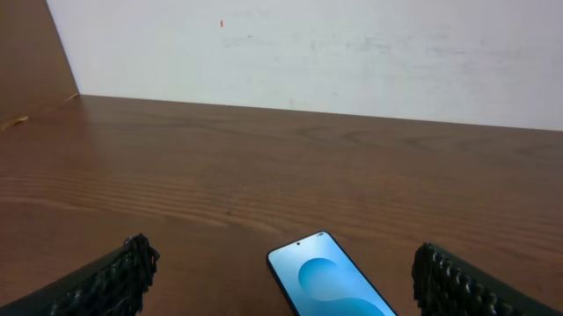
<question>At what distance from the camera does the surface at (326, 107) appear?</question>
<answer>About 60.2 centimetres</answer>
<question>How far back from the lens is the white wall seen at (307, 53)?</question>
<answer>About 54.8 centimetres</answer>
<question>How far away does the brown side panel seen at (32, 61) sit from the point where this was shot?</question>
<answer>About 54.0 centimetres</answer>
